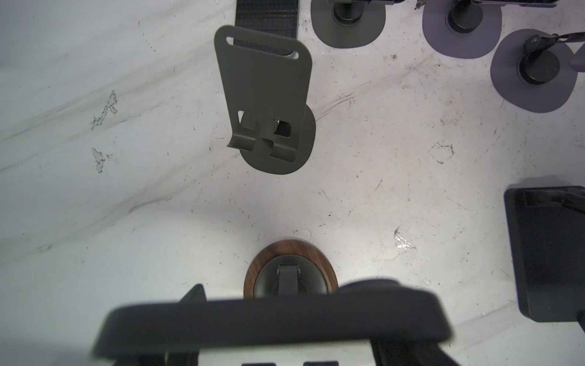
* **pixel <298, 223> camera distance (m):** 0.215
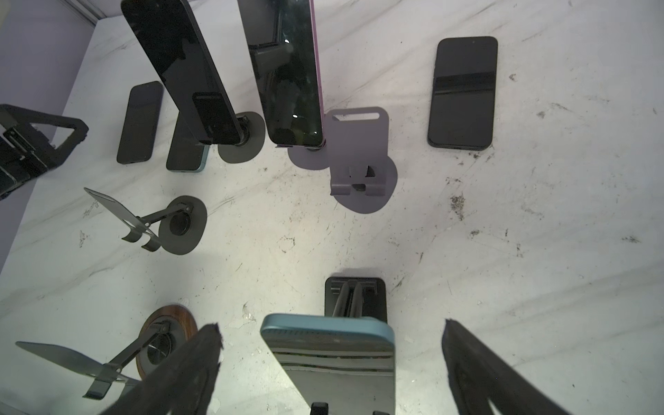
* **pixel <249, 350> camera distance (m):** 0.287
